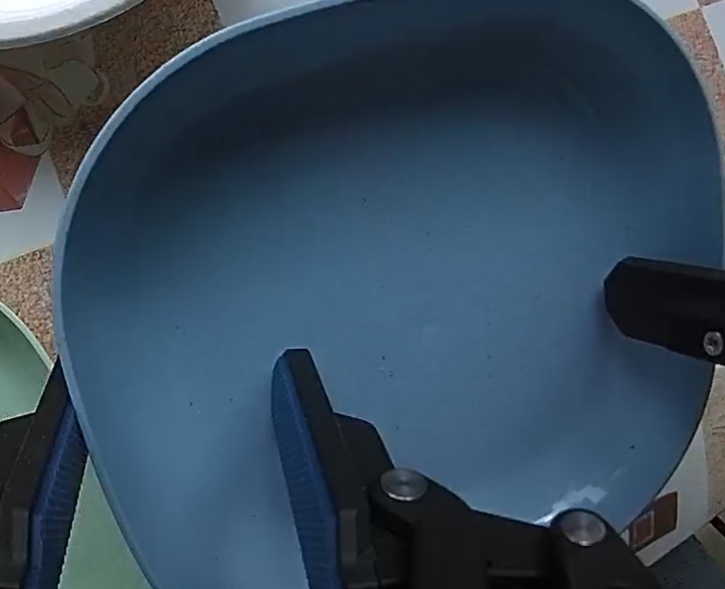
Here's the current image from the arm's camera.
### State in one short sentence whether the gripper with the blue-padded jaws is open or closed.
The gripper is open, with a clear gap between its blue-padded jaws.

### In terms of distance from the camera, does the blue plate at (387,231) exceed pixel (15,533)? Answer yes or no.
Yes.

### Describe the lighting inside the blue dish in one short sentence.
The light is soft and uneven, with a dark shadow along the dish's upper inside edge.

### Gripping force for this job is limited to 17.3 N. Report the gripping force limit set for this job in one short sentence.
The gripping force limit is 17.3 N.

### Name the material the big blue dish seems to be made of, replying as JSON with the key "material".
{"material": "plastic"}

